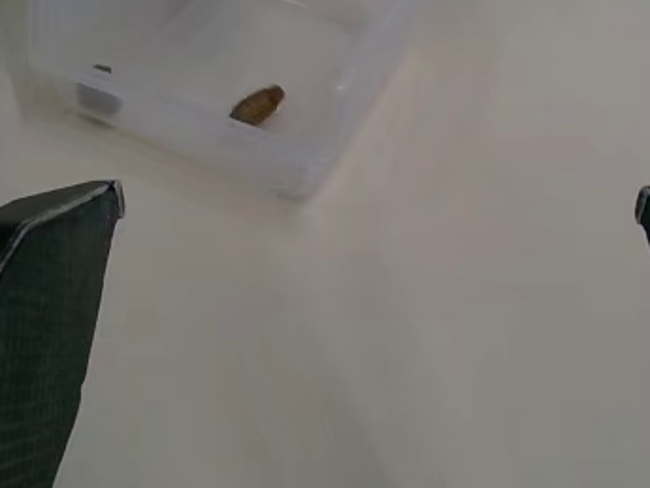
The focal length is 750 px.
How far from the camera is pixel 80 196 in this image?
9.0cm

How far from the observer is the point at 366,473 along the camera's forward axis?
0.534 feet

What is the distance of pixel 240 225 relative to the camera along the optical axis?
211mm

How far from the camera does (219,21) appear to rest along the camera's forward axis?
0.897 ft

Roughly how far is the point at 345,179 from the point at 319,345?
0.060 meters

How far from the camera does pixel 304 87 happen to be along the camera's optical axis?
254 millimetres

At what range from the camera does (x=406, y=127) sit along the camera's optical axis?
24.1 cm

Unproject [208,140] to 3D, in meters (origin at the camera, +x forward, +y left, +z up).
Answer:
(0.222, 0.035, 0.031)

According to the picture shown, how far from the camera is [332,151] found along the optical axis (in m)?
0.226

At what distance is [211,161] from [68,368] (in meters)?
0.146

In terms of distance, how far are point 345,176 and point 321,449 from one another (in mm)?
89

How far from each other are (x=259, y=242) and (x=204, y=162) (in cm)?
3.6

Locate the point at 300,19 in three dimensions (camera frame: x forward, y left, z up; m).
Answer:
(0.278, 0.009, 0.086)

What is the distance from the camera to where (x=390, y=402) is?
0.175m

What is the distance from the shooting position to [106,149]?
0.744 ft

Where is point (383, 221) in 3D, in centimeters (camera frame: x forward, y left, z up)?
(21.5, -1.7, 0.7)

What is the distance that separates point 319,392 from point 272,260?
43 millimetres
